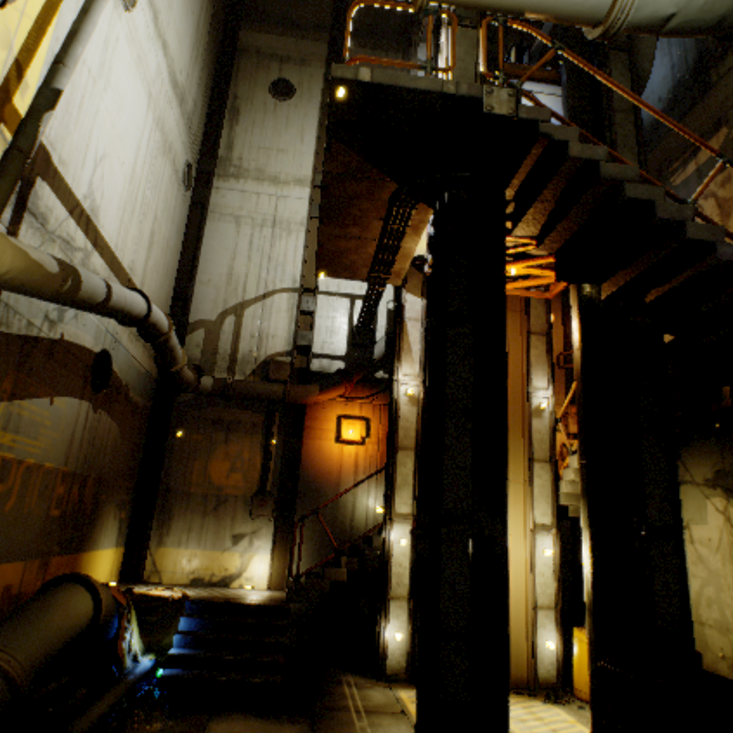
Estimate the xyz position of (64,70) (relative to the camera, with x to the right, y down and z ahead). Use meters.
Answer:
(-3.80, -3.73, 6.81)

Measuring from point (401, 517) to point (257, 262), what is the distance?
27.1 feet

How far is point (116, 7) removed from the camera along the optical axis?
9287 mm

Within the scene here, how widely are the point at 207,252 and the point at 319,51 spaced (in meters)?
8.10

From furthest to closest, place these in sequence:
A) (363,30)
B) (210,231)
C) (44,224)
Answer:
1. (363,30)
2. (210,231)
3. (44,224)

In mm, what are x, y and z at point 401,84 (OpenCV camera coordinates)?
(434, -3627, 7012)

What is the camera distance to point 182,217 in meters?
15.1

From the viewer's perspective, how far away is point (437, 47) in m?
15.3

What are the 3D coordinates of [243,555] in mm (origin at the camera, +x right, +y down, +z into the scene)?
(-3017, 4586, 13609)

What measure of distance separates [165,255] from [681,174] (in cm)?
1223

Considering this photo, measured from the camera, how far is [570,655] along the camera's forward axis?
13840mm

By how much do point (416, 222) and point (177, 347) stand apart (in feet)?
17.5

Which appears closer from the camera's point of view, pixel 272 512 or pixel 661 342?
pixel 661 342

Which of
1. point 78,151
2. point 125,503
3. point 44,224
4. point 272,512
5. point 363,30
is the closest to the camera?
point 44,224

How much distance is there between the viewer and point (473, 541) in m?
7.78

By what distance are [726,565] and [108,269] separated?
12427mm

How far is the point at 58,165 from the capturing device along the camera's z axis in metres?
7.90

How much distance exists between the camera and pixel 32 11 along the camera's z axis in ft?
22.3

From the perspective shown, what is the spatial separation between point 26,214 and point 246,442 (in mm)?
8257

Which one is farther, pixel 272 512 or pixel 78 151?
pixel 272 512

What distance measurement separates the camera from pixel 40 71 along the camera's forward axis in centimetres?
716

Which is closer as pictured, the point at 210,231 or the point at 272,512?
the point at 272,512

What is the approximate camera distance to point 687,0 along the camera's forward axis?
410 cm
